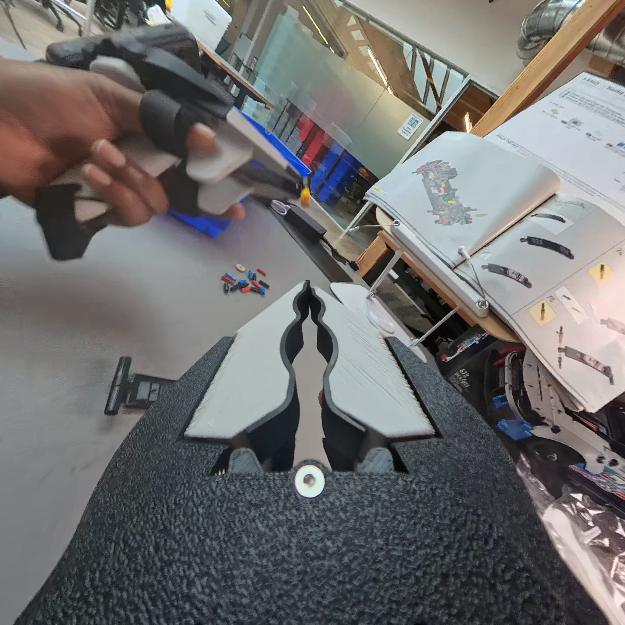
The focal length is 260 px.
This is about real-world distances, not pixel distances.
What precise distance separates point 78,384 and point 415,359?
199 millimetres

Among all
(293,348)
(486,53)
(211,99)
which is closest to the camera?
(293,348)

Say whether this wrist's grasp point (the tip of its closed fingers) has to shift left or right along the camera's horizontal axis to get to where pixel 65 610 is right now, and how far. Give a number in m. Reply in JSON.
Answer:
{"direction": "left", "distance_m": 0.036}

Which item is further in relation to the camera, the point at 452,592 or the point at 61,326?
the point at 61,326

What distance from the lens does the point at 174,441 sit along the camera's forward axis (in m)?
0.06

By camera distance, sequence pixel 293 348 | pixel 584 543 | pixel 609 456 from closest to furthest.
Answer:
pixel 293 348 → pixel 584 543 → pixel 609 456

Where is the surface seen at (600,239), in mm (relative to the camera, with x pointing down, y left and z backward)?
(-98, -386, -352)

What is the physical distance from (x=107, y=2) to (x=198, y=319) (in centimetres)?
604.5

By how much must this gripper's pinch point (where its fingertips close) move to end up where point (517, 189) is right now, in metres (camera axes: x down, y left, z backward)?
(-0.172, -0.311, -0.246)

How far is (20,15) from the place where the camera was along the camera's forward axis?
2.32 metres

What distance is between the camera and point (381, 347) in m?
0.09

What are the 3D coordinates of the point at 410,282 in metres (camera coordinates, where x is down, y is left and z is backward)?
(-0.209, -0.683, -1.824)

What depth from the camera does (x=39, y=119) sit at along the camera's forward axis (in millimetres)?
145

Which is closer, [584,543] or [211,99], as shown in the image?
[211,99]

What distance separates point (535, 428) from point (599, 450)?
7.5 centimetres

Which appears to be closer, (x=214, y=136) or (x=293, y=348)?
(x=293, y=348)

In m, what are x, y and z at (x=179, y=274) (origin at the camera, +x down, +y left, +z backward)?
(-0.042, 0.145, -0.287)

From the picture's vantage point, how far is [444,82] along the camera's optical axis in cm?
345.8

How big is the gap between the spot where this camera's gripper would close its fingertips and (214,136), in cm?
12.6

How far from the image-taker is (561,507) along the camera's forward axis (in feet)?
1.22

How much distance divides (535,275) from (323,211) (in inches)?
174.86

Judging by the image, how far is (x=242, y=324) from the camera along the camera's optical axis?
11.55 inches

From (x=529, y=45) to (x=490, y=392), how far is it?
3.82 metres

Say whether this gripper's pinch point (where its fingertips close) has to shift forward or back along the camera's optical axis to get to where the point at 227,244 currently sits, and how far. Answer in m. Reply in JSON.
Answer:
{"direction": "forward", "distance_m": 0.240}

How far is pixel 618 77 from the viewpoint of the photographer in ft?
8.18

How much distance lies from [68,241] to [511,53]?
4.65m

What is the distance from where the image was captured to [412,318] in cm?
330.5
